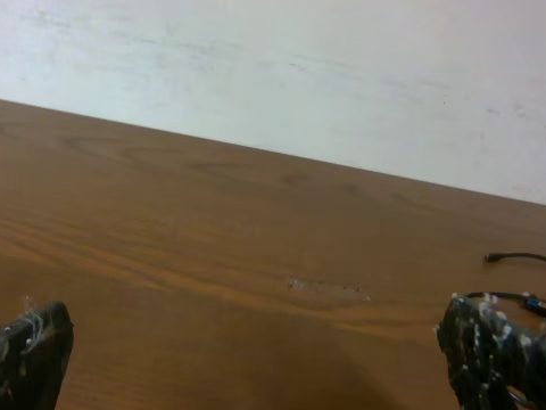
point (484,32) distance to camera: 52.1 centimeters
true distance point (363,377) to point (400,114): 41.9 centimeters
point (363,377) depth from viewpoint: 28.5 centimeters
point (529,40) to point (484,32) dist: 6.2 centimeters
